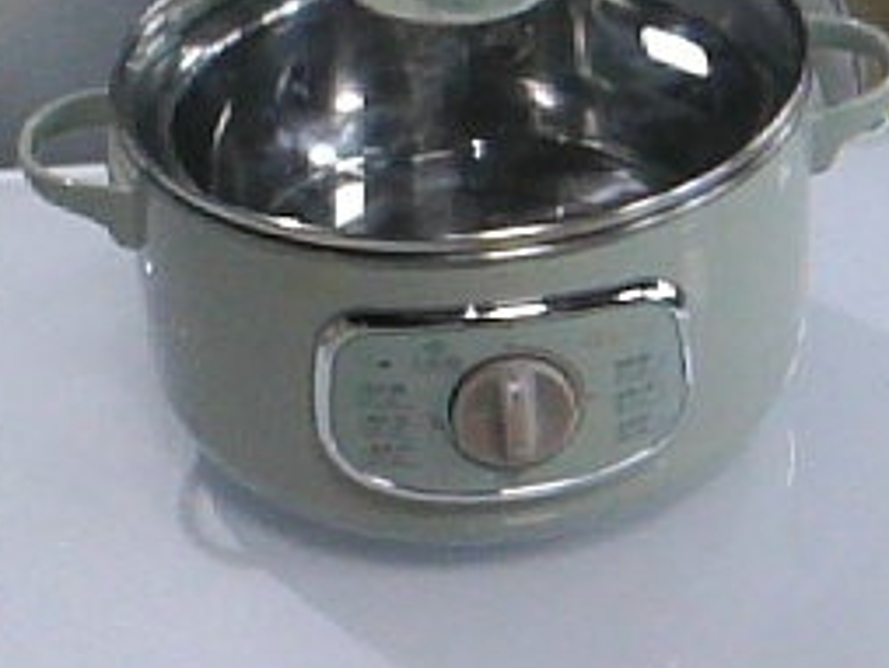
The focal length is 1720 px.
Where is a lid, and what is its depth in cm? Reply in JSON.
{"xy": [540, 29], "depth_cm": 59.7}
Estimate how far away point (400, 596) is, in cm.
59.8
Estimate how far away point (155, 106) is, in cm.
58.2
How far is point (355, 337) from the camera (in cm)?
52.4
